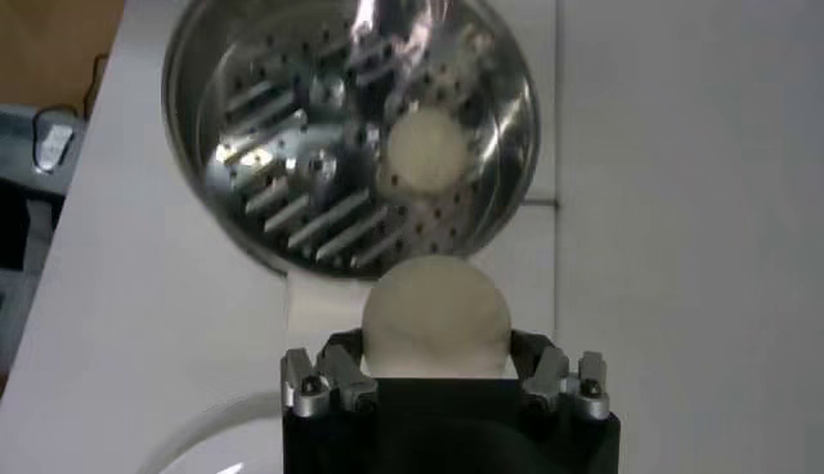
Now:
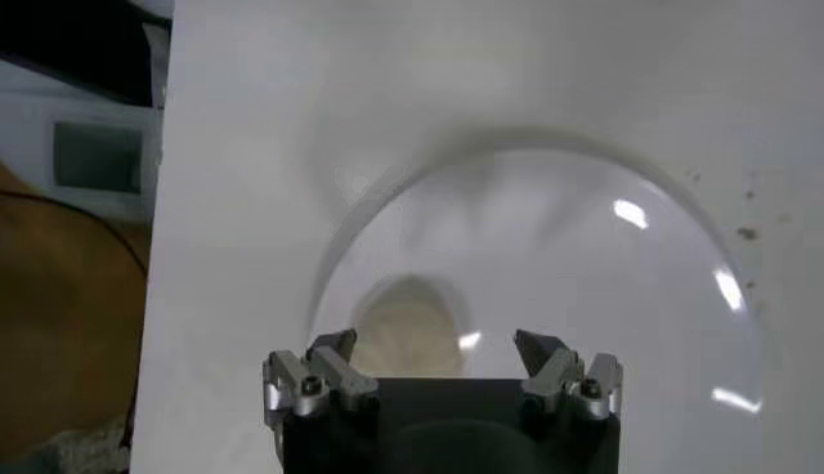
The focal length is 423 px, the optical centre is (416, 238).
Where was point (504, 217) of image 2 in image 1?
[263, 455]
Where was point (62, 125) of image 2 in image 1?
out of view
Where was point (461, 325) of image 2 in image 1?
out of view
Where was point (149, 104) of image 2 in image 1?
[20, 269]
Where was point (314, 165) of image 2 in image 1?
[128, 418]
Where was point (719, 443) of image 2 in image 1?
out of view
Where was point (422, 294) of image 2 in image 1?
out of view
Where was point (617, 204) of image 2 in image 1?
hidden
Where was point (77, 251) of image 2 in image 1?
out of view
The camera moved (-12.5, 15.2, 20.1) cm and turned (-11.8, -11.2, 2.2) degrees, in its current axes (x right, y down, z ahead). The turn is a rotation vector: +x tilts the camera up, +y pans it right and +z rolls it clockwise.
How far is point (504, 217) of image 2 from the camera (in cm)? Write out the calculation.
Match in image 1: (263, 455)
Lens distortion: small
Without the rotation = (263, 455) rotated by (11.8, 11.2, -2.2) degrees = (365, 350)
Parallax in x = 365 − 504 = -139 px
Pixels from centre = 365 − 416 = -51 px
Depth = (focal length × move right − pixels from centre × move ahead) / parallax = (423 × (-12.5) − (-51) × 20.1) / (-139) = (-5287.5 − (-1025.1)) / (-139) = -4262.4 / (-139) = 30.7 cm
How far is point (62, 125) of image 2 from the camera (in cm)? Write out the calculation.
Match in image 1: out of view, so can't triangulate
Depth ≈ 80.0 cm
